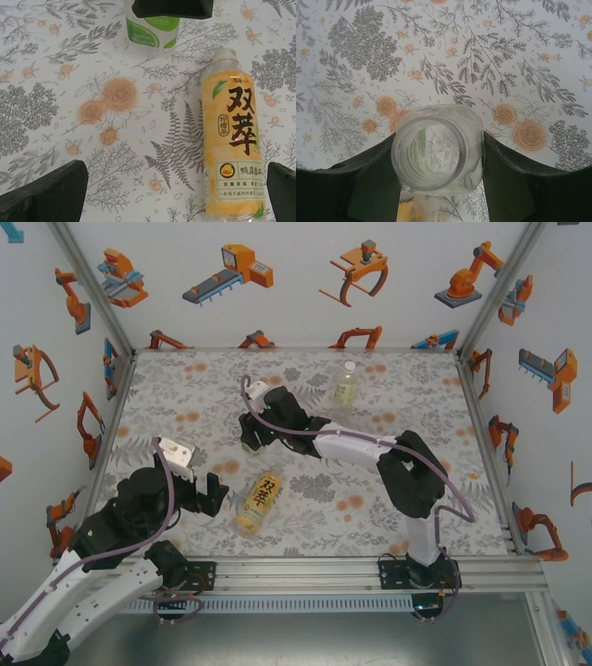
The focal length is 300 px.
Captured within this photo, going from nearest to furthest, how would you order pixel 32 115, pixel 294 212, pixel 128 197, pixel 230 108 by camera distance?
pixel 294 212 < pixel 230 108 < pixel 128 197 < pixel 32 115

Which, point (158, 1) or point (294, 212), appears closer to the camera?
point (294, 212)

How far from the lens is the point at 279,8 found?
42.2 centimetres

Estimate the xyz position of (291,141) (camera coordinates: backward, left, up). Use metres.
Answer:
(-0.358, -0.182, -0.038)

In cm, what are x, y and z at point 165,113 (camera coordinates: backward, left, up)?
(-37.3, -2.3, -0.4)

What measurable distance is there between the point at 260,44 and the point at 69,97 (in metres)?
0.264

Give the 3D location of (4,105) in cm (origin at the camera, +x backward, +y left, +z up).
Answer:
(-37.9, 17.6, 0.5)

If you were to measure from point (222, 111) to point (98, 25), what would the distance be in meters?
0.213

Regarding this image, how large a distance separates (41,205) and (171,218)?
0.254 metres

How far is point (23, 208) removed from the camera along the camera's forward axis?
0.093m

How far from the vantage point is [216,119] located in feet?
1.025

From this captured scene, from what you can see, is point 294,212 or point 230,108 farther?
point 230,108

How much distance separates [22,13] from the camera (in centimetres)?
42.2

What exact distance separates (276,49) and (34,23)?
1.084 feet

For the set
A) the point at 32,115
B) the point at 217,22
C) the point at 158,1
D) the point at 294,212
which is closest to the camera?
the point at 294,212

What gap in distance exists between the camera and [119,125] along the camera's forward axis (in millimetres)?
369

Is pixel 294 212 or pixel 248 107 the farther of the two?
pixel 248 107

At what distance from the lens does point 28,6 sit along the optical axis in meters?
0.425

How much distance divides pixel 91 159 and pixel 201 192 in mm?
137

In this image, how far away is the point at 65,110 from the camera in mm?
376

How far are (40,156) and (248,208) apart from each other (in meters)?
0.243

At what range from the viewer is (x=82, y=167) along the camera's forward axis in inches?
5.70

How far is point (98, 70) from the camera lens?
0.393 m
